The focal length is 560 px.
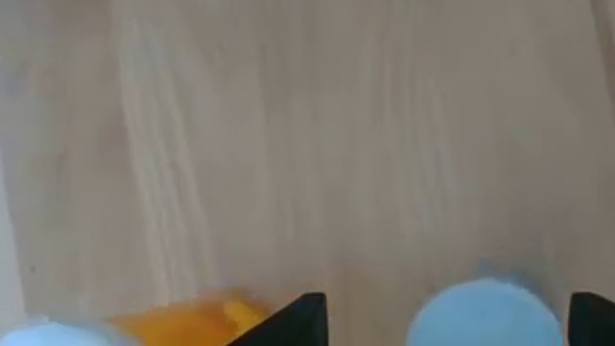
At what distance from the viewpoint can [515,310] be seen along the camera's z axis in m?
0.083

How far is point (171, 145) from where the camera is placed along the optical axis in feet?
0.591

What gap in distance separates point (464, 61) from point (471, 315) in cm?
8.4

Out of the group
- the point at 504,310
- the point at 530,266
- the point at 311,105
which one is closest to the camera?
the point at 504,310

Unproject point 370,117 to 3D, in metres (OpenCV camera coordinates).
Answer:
(0.018, -0.015, 0.158)

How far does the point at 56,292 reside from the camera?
19.1 cm

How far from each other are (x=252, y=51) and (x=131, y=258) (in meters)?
0.073

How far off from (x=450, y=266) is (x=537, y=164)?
1.39 inches

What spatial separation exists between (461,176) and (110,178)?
109mm

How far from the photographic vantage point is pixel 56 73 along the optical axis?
0.648 feet

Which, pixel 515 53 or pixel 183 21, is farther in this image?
pixel 183 21

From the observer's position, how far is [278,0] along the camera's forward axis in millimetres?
171

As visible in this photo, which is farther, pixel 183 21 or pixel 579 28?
pixel 183 21

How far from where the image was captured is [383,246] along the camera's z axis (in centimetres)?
15.3

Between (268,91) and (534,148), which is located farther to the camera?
(268,91)

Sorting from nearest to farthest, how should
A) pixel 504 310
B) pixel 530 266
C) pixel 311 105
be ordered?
pixel 504 310
pixel 530 266
pixel 311 105

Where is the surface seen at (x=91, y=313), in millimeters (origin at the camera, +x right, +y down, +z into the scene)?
(-67, 45, 186)

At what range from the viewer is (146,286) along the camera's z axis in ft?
0.589

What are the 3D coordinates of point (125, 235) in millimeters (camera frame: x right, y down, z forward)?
(-55, 20, 184)

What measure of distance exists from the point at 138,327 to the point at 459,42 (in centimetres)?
10.5

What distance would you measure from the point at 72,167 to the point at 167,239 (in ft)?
0.134

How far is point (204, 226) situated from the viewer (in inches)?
6.85

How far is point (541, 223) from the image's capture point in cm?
13.8
